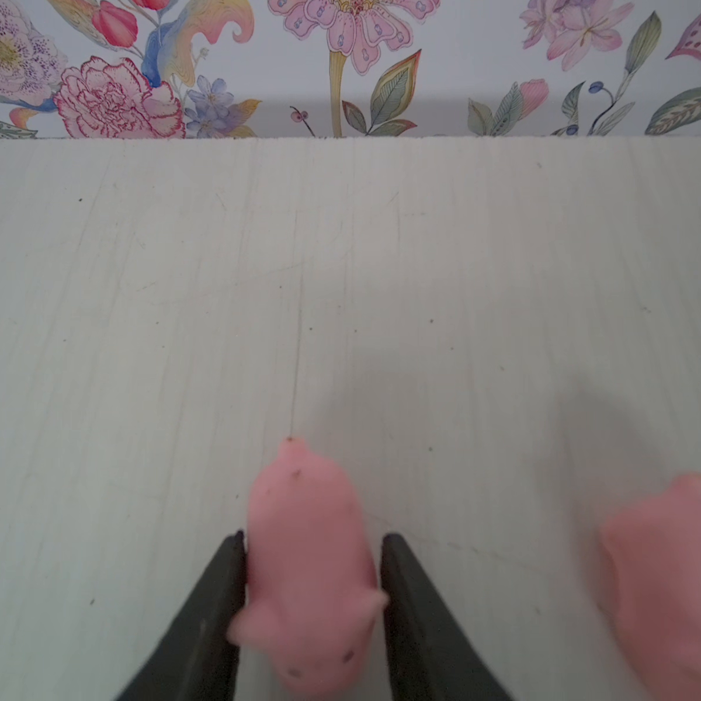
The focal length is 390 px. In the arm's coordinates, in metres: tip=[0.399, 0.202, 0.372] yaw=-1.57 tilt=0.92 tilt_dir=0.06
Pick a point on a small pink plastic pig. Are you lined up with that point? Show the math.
Small pink plastic pig: at (318, 600)
Where the gripper would land, going straight down: (306, 554)
Offset right in the image ≈ 0.004 m
Offset up in the image ≈ -0.007 m
Image right, in the arm's axes = (cos(yaw), sin(yaw)) = (cos(-1.57), sin(-1.57)) = (0.001, -1.000)
Image up, in the arm's axes = (-sin(yaw), cos(yaw)) = (1.000, 0.001)
Move = offset right × image right + offset up × image up = 0.004 × (0.001, -1.000) + (-0.007) × (1.000, 0.001) = (-0.007, -0.004) m
New position = tip + move = (0.399, 0.202) + (-0.007, -0.004) = (0.392, 0.198) m
Distance to move = √((-0.007)² + (-0.004)²) = 0.008 m
Lined up (within 0.02 m)? 0.008 < 0.02, so yes
